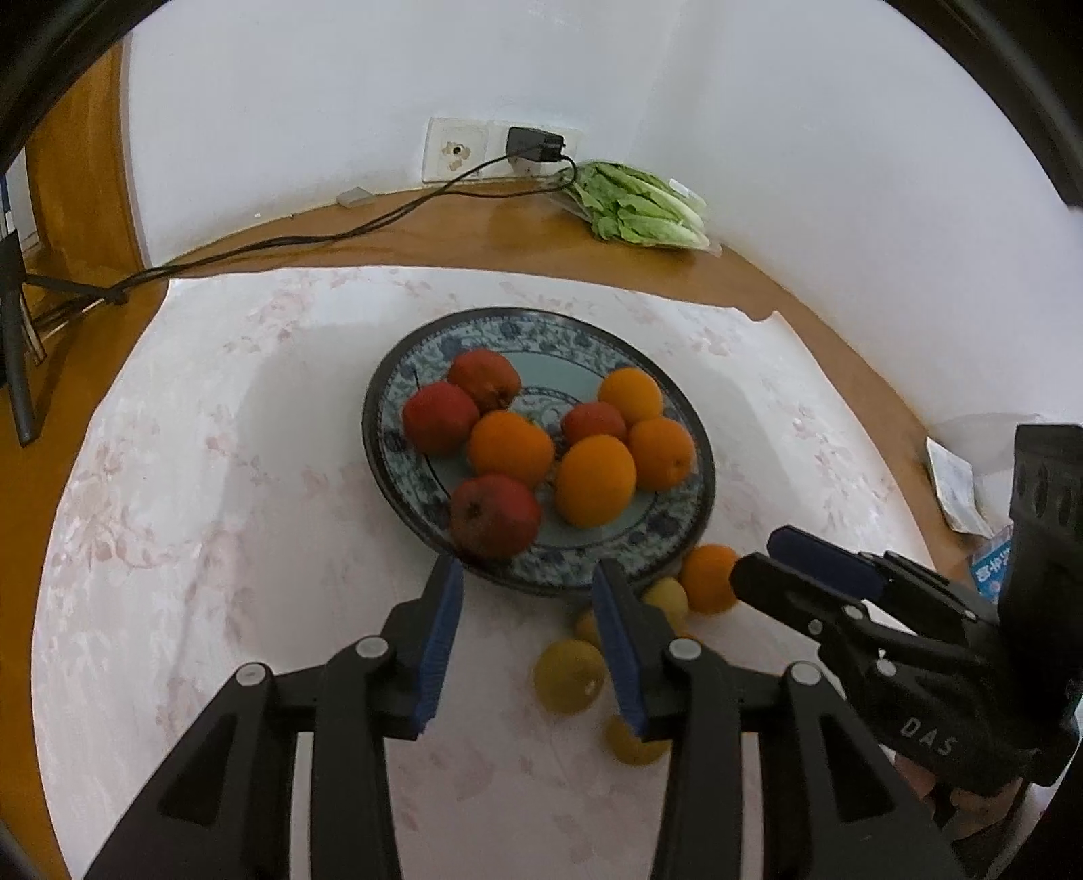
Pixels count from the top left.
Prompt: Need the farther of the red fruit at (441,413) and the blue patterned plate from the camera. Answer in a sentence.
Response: The blue patterned plate is farther.

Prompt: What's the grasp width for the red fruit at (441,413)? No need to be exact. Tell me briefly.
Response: Best guess: 3 cm.

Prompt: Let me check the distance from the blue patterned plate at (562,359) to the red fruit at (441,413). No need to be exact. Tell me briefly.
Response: About 11 cm apart.

